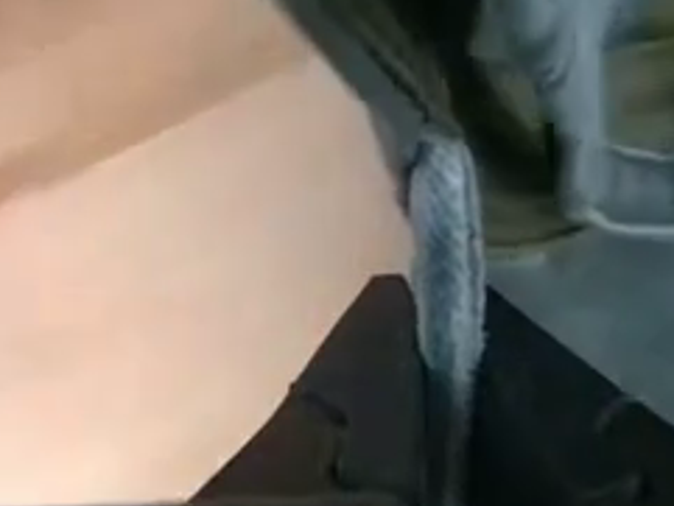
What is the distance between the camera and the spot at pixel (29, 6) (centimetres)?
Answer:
11.9
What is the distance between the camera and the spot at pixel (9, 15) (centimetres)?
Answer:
11.9
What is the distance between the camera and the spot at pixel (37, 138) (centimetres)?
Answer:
12.9
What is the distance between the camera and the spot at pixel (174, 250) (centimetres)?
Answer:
14.3
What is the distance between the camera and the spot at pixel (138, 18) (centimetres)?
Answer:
12.3
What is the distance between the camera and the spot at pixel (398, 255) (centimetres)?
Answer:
15.2
